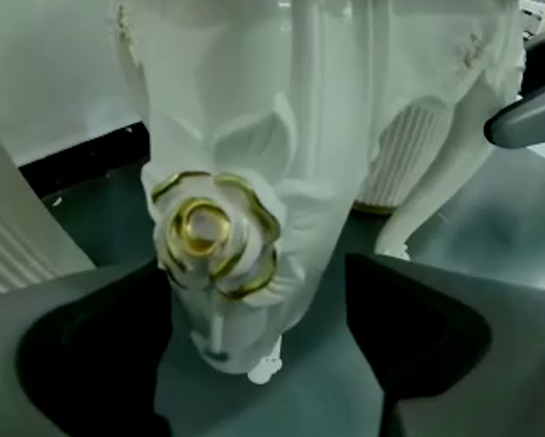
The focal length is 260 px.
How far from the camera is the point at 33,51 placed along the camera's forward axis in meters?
0.264

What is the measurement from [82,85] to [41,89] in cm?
7.8

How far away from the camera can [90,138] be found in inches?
17.70

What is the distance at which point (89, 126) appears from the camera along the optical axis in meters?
0.429

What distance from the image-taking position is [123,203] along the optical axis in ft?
1.605

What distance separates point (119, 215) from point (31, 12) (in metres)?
0.406

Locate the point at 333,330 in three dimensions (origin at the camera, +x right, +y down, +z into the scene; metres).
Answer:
(0.085, 0.160, 0.367)

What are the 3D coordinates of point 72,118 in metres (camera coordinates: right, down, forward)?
(-0.399, -0.174, 0.394)

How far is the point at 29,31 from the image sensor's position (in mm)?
237

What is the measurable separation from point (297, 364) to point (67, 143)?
571mm

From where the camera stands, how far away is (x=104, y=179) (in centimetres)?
51.5

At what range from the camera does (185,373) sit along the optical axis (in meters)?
0.337

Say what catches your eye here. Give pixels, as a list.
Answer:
- gold rose (214,237)

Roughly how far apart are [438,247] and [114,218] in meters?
0.637

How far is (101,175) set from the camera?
51.9cm
